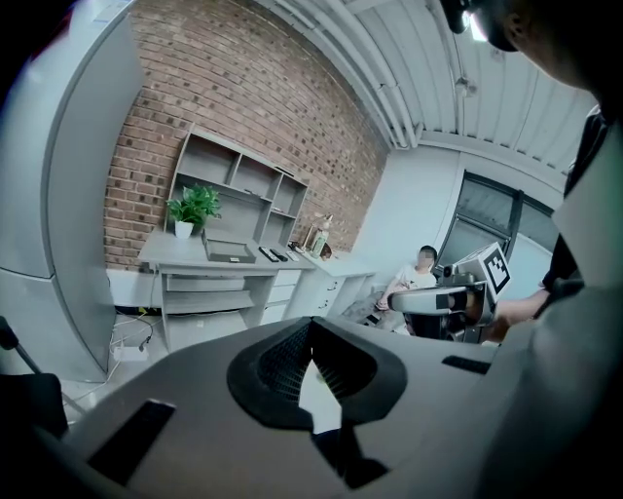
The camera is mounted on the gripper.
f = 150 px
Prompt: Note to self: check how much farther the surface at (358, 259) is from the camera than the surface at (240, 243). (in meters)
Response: 1.17 m.

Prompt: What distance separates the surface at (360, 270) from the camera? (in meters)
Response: 1.48 m.

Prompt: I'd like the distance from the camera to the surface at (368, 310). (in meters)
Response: 1.29 m.

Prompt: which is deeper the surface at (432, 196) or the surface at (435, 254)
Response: The surface at (432, 196).

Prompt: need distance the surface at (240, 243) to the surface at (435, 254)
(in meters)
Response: 1.88 m.

